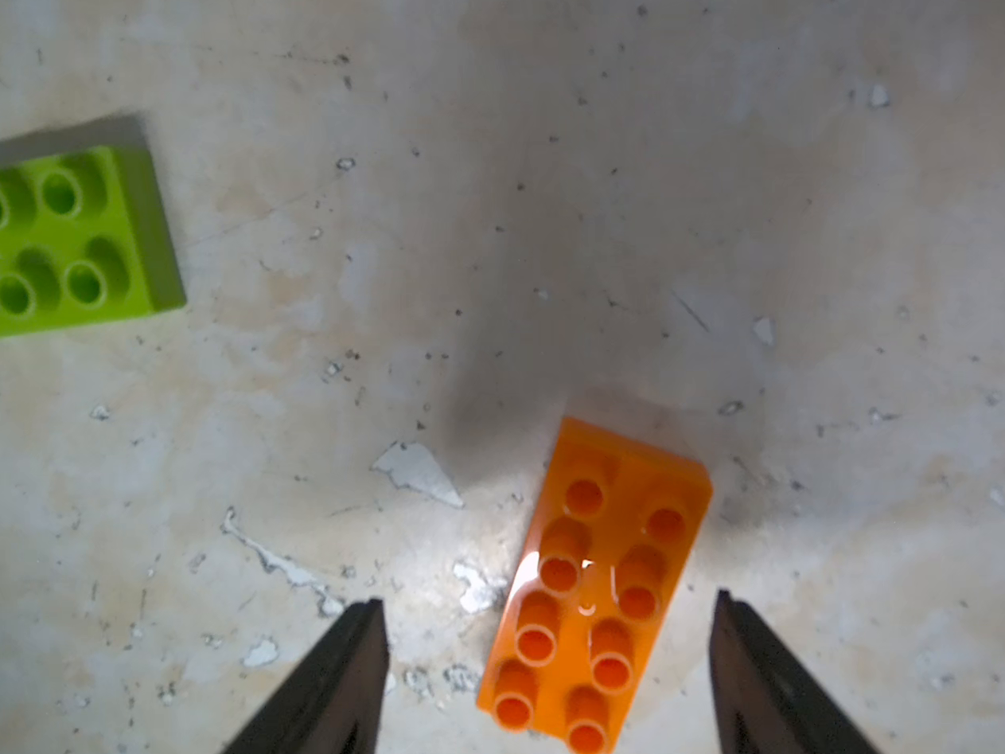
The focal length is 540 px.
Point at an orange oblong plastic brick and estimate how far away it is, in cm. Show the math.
Location: (621, 509)
Edge pixels: (518, 567), (663, 618)
Apparent span = √((663 − 518)² + (618 − 567)²) = 154 px
True span ≈ 3.0 cm
Distance = focal length × true span ÷ apparent span = 540 × 3.0 ÷ 154 = 10.5 cm
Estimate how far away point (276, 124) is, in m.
0.106
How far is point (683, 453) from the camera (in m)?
0.112
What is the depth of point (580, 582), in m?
0.106
